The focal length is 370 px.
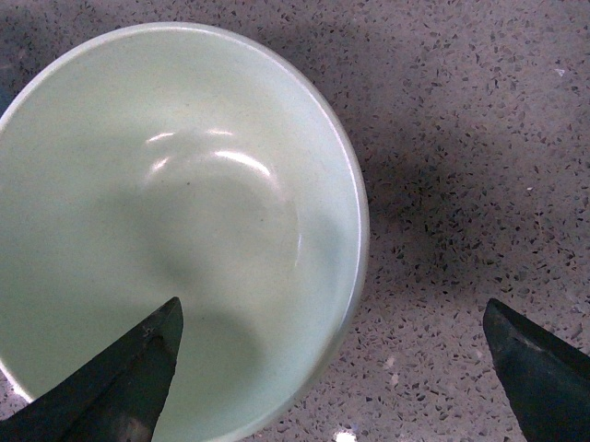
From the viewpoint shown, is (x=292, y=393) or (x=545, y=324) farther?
(x=545, y=324)

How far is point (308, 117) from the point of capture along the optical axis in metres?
0.107

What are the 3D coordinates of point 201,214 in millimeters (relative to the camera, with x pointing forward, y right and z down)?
(167, -43, -5)

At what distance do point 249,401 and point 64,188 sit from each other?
107mm

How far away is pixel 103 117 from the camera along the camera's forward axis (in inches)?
5.45

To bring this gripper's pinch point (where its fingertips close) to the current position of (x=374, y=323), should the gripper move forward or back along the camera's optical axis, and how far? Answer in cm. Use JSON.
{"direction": "forward", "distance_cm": 5.4}

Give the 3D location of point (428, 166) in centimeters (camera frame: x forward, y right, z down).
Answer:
(15.4, 5.6, -2.5)

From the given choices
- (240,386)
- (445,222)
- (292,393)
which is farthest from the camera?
(445,222)

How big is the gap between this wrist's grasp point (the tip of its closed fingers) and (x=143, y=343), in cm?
4.6

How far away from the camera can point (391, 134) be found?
6.15 inches

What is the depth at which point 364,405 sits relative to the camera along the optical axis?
154 millimetres

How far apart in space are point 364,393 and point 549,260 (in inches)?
3.65

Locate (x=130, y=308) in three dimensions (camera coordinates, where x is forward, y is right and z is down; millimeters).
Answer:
(156, -70, 35)

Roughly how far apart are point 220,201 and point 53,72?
0.076 metres

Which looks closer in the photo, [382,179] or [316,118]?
[316,118]

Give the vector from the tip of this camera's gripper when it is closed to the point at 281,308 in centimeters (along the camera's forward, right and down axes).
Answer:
(5.3, -1.4, 1.2)

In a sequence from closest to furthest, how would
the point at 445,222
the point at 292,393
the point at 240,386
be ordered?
the point at 292,393 < the point at 240,386 < the point at 445,222

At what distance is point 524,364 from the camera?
0.084m

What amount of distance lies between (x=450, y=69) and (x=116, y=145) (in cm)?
14.3

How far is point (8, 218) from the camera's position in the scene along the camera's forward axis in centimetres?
12.9

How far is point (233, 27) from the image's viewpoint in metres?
0.169

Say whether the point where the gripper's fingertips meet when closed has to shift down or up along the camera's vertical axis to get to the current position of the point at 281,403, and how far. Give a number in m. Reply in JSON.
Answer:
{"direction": "down", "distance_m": 0.027}

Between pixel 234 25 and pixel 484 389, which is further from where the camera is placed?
pixel 234 25

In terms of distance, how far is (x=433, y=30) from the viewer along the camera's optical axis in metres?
0.155

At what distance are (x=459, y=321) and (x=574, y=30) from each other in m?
0.127

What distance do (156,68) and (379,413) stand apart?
0.159 m

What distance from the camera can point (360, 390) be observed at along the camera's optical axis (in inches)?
6.08
